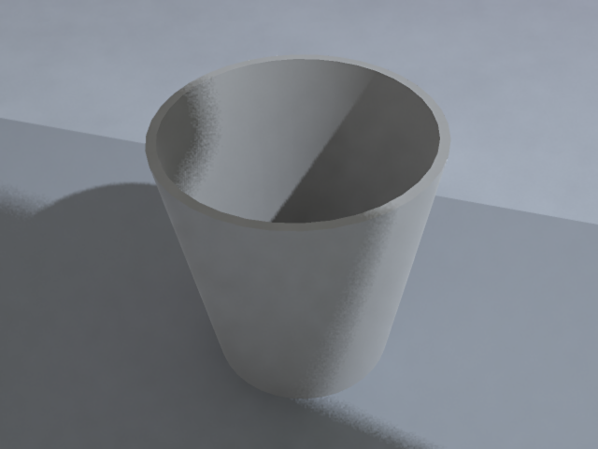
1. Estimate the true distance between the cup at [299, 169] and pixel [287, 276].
0.078 meters
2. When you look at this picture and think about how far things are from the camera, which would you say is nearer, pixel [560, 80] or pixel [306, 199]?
pixel [306, 199]
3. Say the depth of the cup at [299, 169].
0.266 meters
